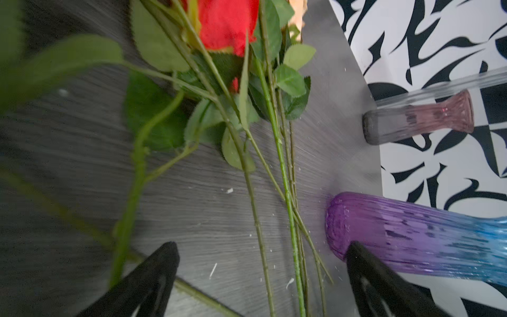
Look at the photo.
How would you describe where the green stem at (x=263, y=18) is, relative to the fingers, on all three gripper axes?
0.5 centimetres to the right, 11.4 centimetres up, 11.2 centimetres forward
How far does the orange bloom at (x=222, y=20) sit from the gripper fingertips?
~12.7 centimetres
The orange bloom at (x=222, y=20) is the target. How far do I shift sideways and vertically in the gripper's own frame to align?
2.1 centimetres to the left, 10.6 centimetres up
